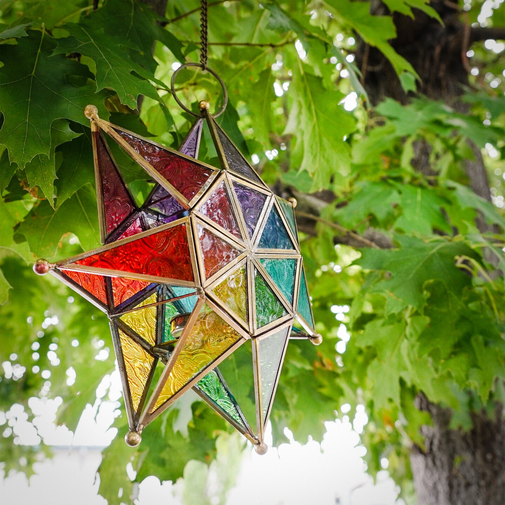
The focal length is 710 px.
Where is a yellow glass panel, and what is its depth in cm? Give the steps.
Position in the image: (199, 351)
Edges: (152, 411), (223, 320)
Span in pixels = √((223 − 152)² + (411 − 320)²) = 115 px
True span ≈ 7.9 cm
Depth = focal length × true span ÷ span in pixels = 710 × 7.9 ÷ 115 = 48.8 cm
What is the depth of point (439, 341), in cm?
77.5
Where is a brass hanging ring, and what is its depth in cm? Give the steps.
Position in the image: (204, 69)
Edges: (172, 74), (227, 104)
Span in pixels = √((227 − 172)² + (104 − 74)²) = 63 px
True span ≈ 5.1 cm
Depth = focal length × true span ÷ span in pixels = 710 × 5.1 ÷ 63 = 57.5 cm
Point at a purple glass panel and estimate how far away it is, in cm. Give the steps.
Position in the image: (112, 189)
Edges: (98, 132), (119, 224)
Span in pixels = √((119 − 98)² + (224 − 132)²) = 94 px
True span ≈ 6.9 cm
Depth = focal length × true span ÷ span in pixels = 710 × 6.9 ÷ 94 = 52.1 cm
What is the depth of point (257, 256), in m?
0.479
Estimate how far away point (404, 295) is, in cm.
76.3
